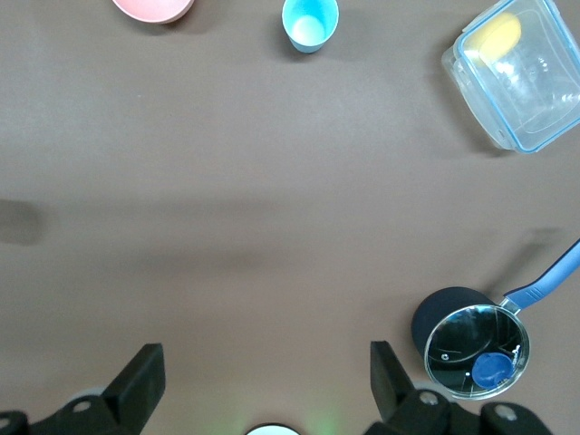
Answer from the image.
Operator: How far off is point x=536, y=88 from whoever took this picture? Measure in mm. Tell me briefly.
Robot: The estimated depth of point x=536, y=88 from the camera is 505 millimetres.
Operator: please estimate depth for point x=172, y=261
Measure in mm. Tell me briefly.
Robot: The distance from the camera to point x=172, y=261 is 627 millimetres.
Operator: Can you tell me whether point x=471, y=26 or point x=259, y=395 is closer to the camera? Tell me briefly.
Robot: Between point x=259, y=395 and point x=471, y=26, the nearer to the camera turns out to be point x=471, y=26.
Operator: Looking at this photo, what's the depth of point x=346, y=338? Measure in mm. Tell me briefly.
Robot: Seen from the camera, point x=346, y=338 lies at a depth of 654 millimetres.
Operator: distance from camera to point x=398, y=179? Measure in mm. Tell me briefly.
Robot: Point x=398, y=179 has a depth from the camera of 594 millimetres.
